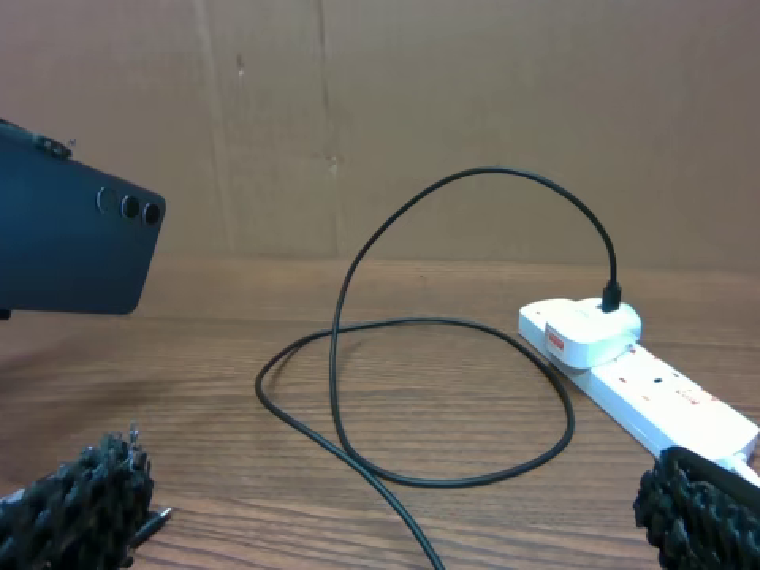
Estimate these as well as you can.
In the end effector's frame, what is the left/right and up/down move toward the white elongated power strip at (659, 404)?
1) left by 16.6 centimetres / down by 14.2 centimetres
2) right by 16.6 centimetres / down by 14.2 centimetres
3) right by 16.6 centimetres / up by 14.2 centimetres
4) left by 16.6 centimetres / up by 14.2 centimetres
2)
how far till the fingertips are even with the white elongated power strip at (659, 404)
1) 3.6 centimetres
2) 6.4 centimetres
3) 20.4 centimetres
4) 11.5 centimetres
3)
